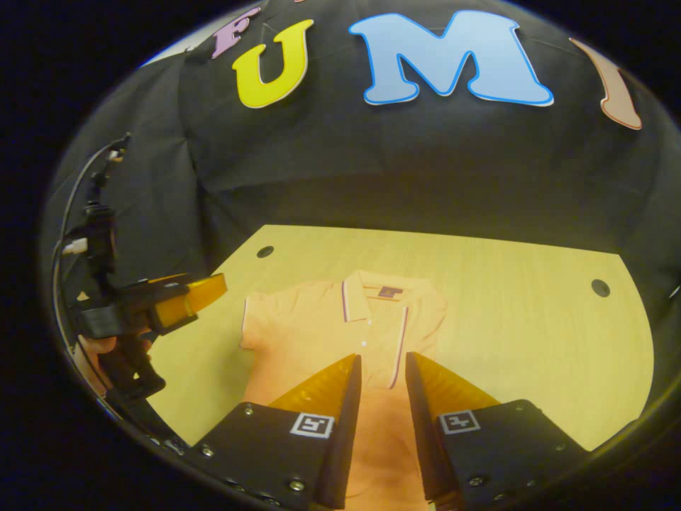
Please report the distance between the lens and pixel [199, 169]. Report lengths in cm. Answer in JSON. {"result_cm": 71.3}
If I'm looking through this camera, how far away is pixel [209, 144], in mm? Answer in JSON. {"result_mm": 621}
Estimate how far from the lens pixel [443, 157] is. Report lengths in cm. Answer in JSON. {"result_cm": 37.8}
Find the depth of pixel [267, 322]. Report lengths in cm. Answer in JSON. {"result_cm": 40.8}
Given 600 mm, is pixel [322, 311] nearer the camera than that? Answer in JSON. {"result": true}
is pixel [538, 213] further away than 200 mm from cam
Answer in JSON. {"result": true}
